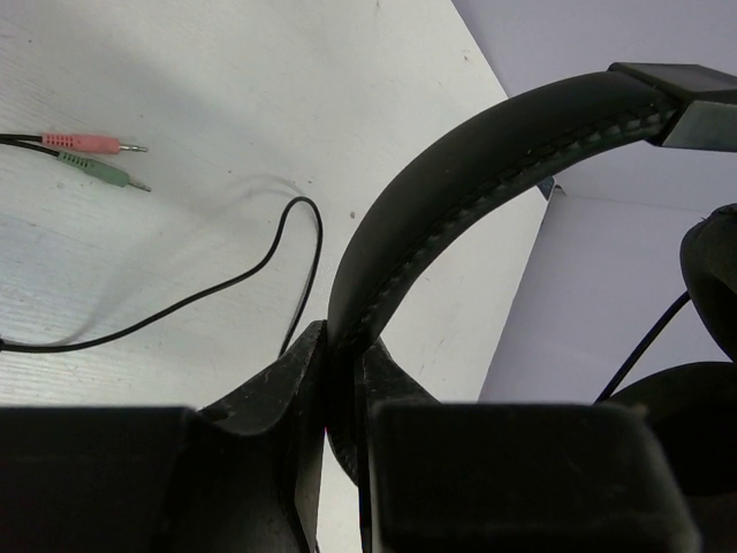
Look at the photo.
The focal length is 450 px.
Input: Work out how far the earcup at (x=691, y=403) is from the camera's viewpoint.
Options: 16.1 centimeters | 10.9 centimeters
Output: 16.1 centimeters
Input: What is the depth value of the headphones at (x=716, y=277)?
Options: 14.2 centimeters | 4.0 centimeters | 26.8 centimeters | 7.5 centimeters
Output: 14.2 centimeters
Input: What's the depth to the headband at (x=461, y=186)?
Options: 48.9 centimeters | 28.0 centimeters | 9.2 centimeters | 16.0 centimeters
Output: 9.2 centimeters
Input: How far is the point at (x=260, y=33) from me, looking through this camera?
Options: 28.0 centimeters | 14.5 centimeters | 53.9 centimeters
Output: 28.0 centimeters
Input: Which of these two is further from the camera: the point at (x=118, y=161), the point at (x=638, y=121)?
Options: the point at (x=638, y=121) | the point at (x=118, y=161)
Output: the point at (x=118, y=161)
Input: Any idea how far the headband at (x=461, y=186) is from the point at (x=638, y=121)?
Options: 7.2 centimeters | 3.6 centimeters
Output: 3.6 centimeters
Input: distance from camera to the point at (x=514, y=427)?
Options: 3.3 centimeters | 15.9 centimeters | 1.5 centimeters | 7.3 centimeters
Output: 3.3 centimeters
